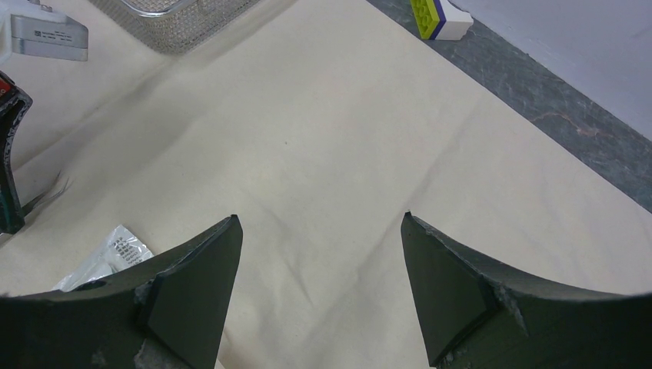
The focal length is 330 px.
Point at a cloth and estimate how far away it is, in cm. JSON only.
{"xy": [311, 128], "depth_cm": 35.6}
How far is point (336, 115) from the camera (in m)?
0.37
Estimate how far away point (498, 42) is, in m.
0.46
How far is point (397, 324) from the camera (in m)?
0.30
